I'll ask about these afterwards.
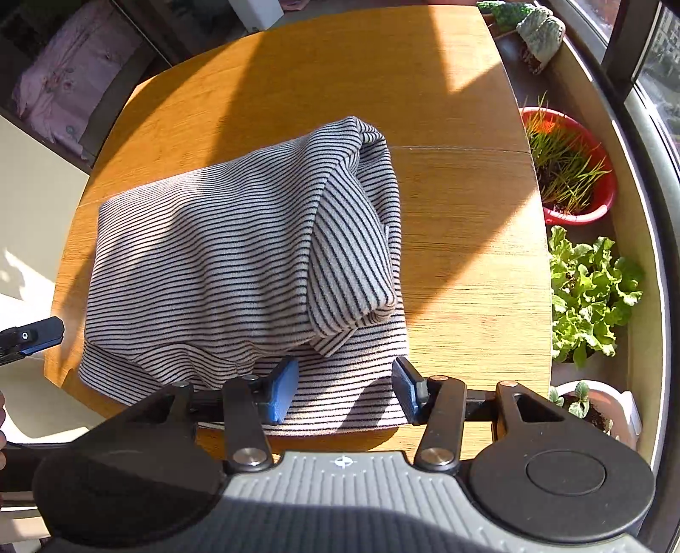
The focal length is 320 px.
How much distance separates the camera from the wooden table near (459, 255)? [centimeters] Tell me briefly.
20.9 cm or so.
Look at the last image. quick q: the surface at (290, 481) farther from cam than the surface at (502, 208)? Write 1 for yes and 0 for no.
0
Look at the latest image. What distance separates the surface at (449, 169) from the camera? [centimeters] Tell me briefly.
22.2 cm or so.
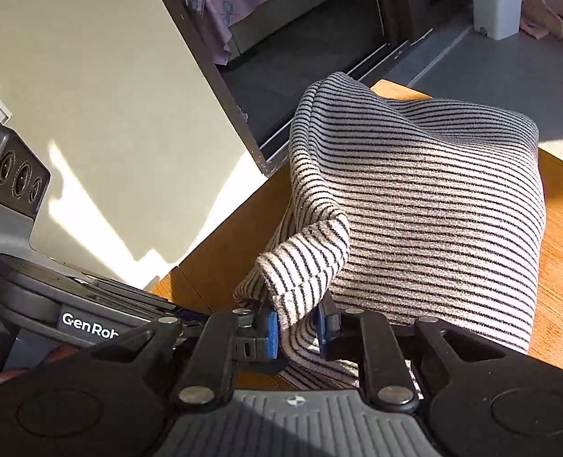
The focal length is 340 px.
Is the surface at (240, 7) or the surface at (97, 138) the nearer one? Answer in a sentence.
Pretty sure it's the surface at (97, 138).
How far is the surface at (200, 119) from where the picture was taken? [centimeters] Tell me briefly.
Maybe 60.9 cm.
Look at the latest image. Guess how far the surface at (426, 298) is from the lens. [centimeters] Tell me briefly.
Roughly 12.9 cm from the viewpoint.
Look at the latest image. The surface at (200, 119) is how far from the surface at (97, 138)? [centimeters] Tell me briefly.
~20.2 cm
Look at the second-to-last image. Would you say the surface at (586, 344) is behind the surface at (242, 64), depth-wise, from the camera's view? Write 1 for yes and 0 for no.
1
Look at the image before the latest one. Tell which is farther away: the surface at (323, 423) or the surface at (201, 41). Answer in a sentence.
My answer is the surface at (201, 41).
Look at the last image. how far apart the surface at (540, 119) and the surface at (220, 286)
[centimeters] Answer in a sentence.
I'd say 104.5 cm.
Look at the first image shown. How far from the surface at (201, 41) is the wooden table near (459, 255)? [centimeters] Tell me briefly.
~163.8 cm
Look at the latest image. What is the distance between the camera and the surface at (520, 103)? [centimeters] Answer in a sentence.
The depth is 81.4 cm.
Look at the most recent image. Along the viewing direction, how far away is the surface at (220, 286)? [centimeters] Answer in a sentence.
It's 24.1 cm away.
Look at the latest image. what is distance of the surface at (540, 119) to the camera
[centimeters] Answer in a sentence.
It's roughly 76.4 cm from the lens.
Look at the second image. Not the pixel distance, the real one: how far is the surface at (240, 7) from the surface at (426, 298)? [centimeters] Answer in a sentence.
The distance is about 135.7 cm.
